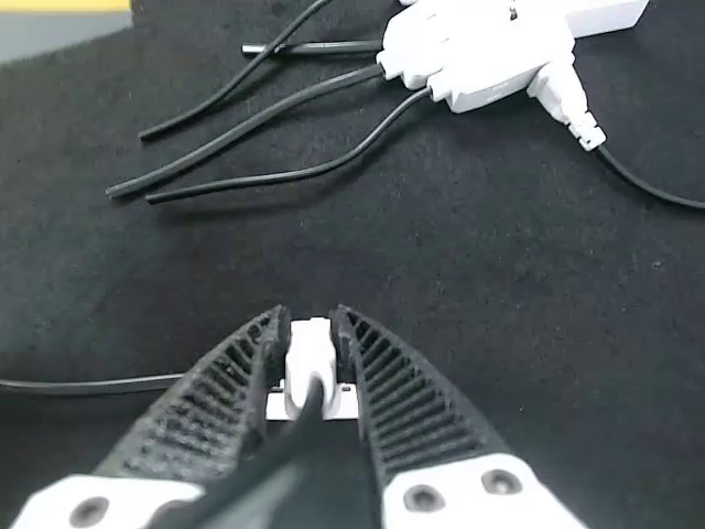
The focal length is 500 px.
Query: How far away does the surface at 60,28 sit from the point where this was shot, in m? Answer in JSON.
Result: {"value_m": 0.241}
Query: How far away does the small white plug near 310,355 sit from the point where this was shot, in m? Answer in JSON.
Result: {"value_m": 0.119}
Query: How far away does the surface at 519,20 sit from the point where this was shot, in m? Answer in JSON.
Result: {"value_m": 0.206}
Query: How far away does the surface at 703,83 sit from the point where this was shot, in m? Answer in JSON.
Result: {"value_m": 0.225}
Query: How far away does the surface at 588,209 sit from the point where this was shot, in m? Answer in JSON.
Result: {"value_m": 0.204}
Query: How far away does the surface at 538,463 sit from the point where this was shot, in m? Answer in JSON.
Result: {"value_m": 0.173}
